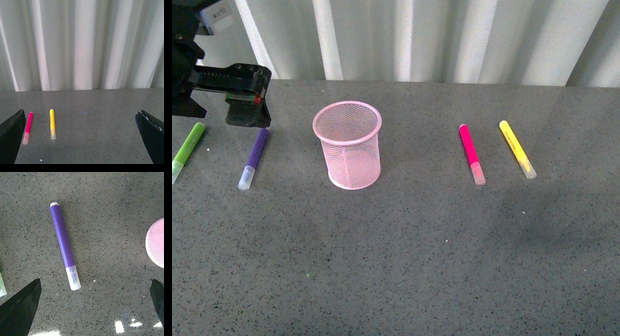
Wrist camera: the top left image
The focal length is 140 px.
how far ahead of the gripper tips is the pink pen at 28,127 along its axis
Still 0.240 m.

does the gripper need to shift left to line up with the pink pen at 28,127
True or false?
true

